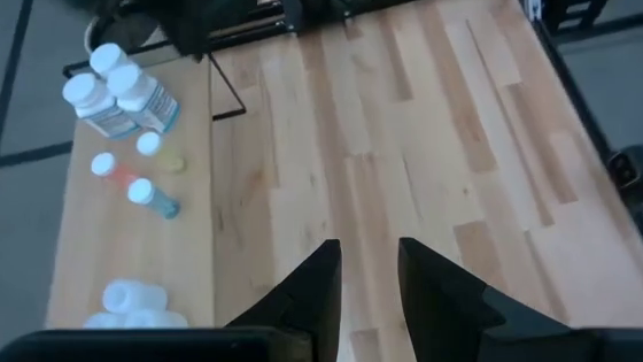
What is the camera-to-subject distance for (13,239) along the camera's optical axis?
1597mm

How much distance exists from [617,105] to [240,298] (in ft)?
5.14

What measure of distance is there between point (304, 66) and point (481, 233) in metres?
0.42

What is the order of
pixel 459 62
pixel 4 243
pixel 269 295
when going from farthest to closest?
pixel 4 243 → pixel 459 62 → pixel 269 295

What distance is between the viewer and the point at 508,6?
2.194ft

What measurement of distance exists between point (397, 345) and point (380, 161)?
269 mm

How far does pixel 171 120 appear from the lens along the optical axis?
1.627 feet

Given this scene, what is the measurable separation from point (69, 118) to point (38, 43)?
656mm

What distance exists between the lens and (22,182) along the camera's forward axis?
5.650ft

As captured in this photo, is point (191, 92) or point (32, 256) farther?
point (32, 256)

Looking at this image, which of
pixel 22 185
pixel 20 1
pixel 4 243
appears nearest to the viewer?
pixel 4 243

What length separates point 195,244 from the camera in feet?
1.39

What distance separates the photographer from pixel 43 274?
1.50 m

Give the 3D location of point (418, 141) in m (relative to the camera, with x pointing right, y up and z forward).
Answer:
(0.154, 0.062, 0.588)

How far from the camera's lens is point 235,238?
576 mm

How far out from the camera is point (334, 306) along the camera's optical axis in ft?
0.27

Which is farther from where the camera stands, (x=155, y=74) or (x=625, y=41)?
(x=625, y=41)

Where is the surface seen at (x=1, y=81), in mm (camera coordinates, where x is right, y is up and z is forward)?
(-1706, 532, 2042)

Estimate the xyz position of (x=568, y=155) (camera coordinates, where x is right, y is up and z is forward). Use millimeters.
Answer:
(365, 37, 534)

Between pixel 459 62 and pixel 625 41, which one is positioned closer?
pixel 459 62

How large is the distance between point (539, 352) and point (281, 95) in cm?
66.2

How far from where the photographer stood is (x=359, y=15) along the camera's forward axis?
2.368 ft

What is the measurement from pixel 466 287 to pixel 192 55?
379mm
